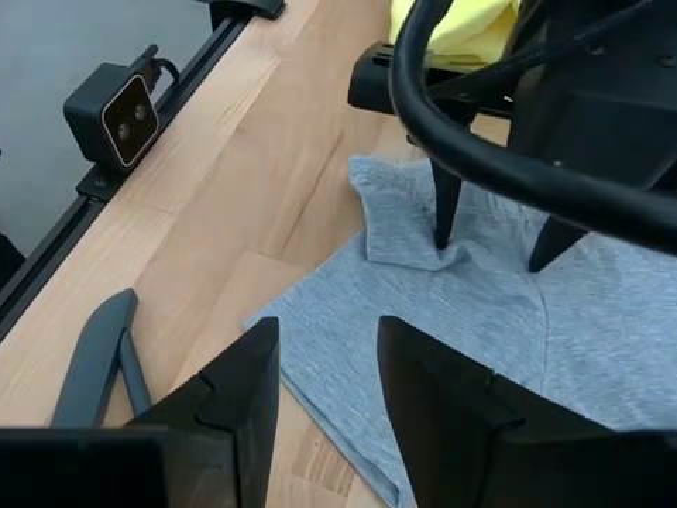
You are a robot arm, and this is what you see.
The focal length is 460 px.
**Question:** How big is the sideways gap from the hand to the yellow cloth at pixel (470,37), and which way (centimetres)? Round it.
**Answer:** I'd say 12cm right.

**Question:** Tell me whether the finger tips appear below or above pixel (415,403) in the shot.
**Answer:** In the shot, the finger tips are above pixel (415,403).

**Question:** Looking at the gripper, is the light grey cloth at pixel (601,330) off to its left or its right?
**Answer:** From what I can see, right.

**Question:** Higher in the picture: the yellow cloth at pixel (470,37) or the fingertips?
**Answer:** In the picture, the yellow cloth at pixel (470,37) appears higher than the fingertips.

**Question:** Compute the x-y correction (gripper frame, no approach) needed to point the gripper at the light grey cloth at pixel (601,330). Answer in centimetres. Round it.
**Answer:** It's 16cm right and 7cm down.

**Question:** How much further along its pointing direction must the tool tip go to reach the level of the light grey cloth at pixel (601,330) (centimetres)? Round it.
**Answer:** Around 12cm forward.

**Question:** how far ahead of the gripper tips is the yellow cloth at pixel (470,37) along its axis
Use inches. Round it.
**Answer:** 10in ahead.

